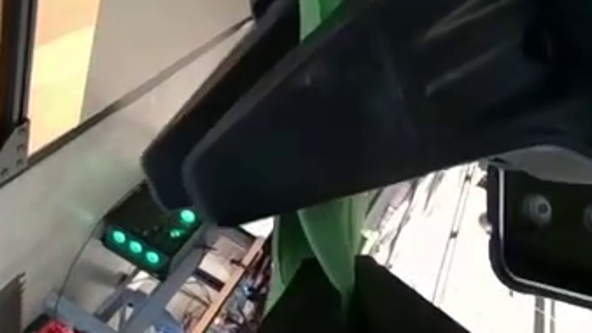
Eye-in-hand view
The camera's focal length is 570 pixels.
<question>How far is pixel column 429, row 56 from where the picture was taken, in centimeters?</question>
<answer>10.3 cm.</answer>
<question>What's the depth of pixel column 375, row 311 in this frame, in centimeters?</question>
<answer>8.0 cm.</answer>
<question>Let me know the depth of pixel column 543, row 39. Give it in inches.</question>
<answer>4.2 in.</answer>
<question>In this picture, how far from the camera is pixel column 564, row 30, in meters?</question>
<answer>0.109 m.</answer>
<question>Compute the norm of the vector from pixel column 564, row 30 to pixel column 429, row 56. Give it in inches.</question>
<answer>1.1 in.</answer>
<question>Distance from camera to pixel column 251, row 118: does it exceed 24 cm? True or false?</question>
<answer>False.</answer>
